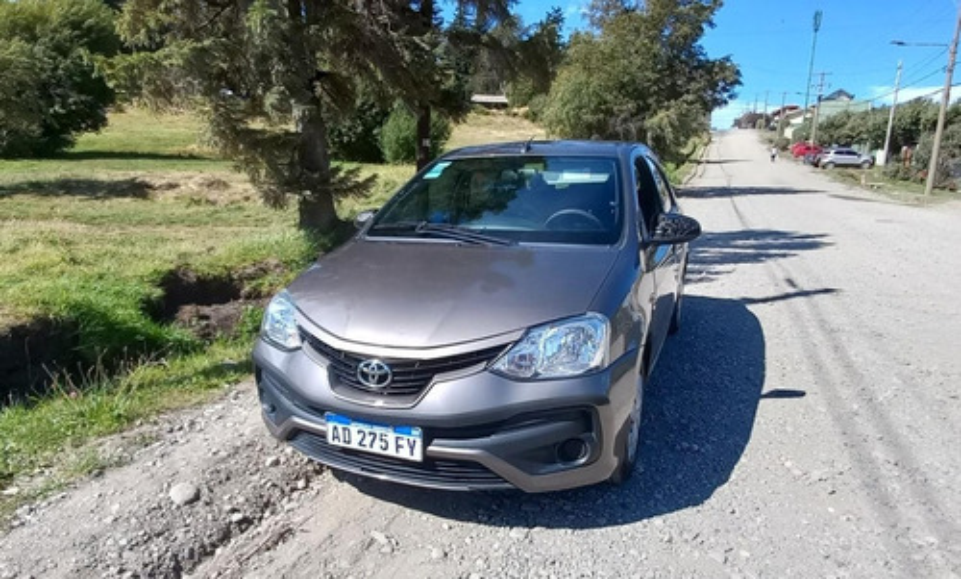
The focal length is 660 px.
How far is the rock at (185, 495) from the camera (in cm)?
305.7
